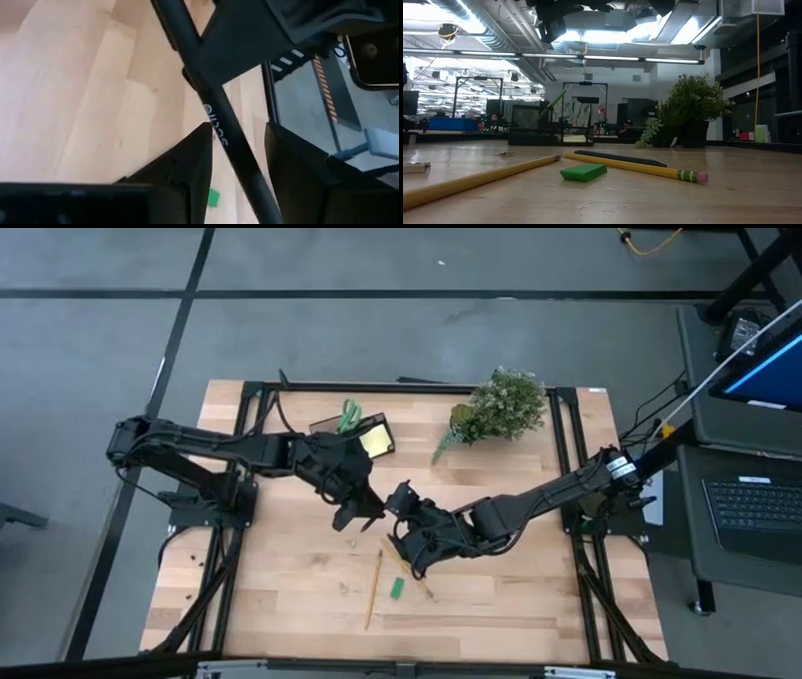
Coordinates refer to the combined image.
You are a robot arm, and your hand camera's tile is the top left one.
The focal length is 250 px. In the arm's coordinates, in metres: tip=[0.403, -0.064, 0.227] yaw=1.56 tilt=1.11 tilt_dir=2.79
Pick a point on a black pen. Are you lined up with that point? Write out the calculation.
Black pen: pixel (225, 138)
Going straight down, the gripper lands at: (234, 130)
Error right in the picture ≈ -0.003 m
Error up in the picture ≈ -0.004 m
Picture right, in the arm's axes = (cos(yaw), sin(yaw)) = (cos(1.56), sin(1.56)) = (0.011, 1.000)
Picture up, in the arm's axes = (-sin(yaw), cos(yaw)) = (-1.000, 0.011)
Move = error right × picture right + error up × picture up = -0.003 × (0.011, 1.000) + (-0.004) × (-1.000, 0.011) = (0.004, -0.003) m
New position = tip + move = (0.403, -0.064) + (0.004, -0.003) = (0.407, -0.067) m
Distance to move = √(0.004² + (-0.003)²) = 0.005 m
Lined up (within 0.02 m)? 0.005 < 0.02, so yes
